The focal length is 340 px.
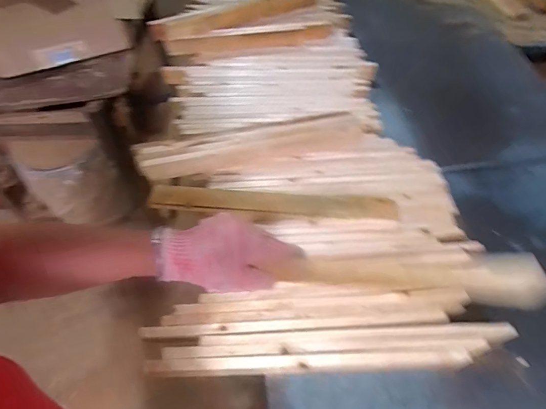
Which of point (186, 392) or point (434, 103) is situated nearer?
point (434, 103)

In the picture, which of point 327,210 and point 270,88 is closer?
point 327,210

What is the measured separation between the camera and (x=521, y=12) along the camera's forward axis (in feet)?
4.093

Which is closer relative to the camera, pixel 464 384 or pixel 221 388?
pixel 464 384

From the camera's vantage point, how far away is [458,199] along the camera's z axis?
725 mm

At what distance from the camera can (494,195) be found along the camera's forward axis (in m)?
0.754

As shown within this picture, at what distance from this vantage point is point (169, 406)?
118.6cm

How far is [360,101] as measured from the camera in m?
0.913

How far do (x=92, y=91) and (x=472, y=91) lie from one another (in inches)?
45.03

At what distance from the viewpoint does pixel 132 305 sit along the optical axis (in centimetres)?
137.3

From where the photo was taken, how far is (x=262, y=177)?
75.1 centimetres

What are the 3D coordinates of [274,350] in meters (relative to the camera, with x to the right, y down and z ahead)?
(0.002, 0.231, 0.539)

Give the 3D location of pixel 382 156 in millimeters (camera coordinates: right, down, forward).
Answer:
(250, -109, 774)

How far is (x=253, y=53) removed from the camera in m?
1.035

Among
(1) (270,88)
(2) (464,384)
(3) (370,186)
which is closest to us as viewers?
(2) (464,384)

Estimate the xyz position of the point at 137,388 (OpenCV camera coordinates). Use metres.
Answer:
(-0.480, 0.652, 1.205)

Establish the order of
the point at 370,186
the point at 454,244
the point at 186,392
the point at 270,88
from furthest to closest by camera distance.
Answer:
the point at 186,392 > the point at 270,88 > the point at 370,186 > the point at 454,244

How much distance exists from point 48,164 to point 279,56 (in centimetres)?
90.1

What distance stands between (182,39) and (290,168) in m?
0.580

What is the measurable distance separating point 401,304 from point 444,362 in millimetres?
103

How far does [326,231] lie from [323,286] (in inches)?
4.53

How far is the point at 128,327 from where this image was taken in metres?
1.327

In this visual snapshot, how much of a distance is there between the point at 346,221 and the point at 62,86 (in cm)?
94.5
